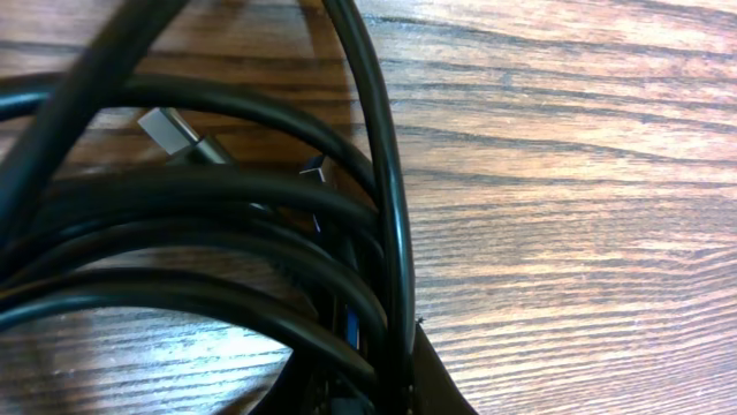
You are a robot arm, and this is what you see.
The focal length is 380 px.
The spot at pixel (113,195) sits 0.062m from the camera.
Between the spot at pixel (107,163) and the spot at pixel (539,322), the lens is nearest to the spot at pixel (107,163).
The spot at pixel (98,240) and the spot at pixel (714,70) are 0.150m apart.
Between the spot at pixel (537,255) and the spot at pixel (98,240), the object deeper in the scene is the spot at pixel (537,255).
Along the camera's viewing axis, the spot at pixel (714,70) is 0.098m out.
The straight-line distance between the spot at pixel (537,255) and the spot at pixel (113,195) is 0.102m.
